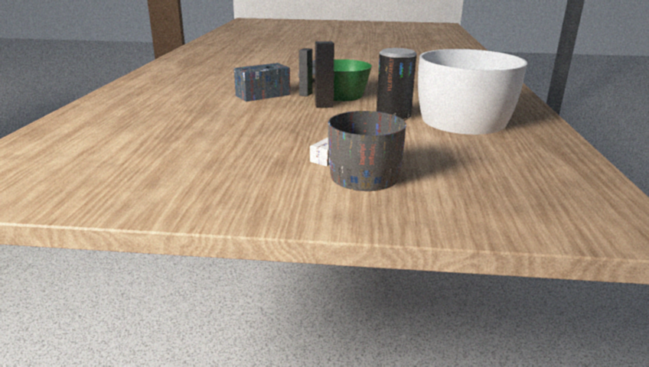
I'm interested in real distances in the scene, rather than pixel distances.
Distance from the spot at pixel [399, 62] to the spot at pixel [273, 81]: 291 mm
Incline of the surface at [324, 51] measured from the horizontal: 90°
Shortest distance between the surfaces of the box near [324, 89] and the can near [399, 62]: 91 mm
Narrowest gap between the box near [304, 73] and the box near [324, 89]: 62 mm
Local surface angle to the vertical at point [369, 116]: 0°
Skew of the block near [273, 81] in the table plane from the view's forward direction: 57°
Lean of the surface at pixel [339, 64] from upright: 12°
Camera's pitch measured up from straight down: 65°
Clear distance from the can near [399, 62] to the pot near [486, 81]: 5 mm
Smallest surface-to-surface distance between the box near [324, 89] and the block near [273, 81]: 90 mm
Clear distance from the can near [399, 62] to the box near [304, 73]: 178 mm
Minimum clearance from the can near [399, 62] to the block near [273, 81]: 215 mm
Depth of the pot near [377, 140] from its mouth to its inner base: 76 mm
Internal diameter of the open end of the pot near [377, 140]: 100 mm
